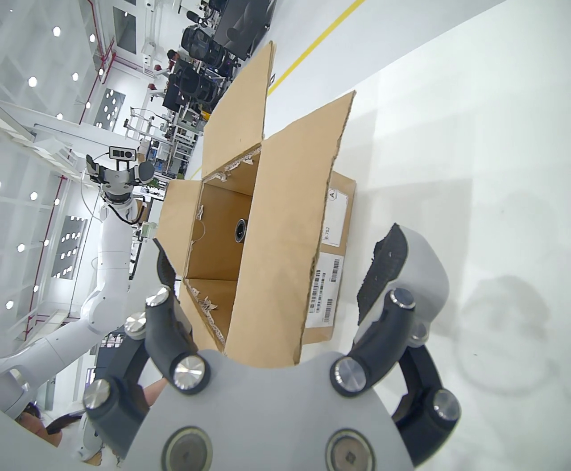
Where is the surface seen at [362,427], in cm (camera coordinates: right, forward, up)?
(1.9, 4.6, -4.7)

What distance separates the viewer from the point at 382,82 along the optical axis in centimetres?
30.6

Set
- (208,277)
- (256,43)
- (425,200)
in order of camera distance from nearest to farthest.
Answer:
(425,200) < (208,277) < (256,43)

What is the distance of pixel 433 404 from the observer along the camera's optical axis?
59 mm

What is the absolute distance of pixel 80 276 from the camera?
5112mm

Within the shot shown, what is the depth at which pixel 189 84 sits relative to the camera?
3047mm

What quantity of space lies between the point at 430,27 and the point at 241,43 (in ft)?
8.18

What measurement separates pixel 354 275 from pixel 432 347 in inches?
4.63

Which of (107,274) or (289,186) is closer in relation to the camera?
(289,186)

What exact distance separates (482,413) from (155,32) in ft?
24.54

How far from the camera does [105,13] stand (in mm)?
4743

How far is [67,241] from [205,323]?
7.17 metres

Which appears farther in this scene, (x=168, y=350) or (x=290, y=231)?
(x=290, y=231)

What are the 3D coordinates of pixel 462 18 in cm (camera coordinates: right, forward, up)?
(72.6, 72.2, 82.4)

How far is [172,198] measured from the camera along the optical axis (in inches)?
20.68

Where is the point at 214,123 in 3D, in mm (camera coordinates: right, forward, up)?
(-125, 402, 196)

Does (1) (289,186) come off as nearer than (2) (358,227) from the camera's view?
Yes

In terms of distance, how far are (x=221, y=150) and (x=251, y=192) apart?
0.15 m

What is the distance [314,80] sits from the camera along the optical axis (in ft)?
4.88

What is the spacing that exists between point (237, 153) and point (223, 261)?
0.30 meters

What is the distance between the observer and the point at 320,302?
0.28 metres

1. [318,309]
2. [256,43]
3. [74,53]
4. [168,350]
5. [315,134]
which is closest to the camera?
[168,350]

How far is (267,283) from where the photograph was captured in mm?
164
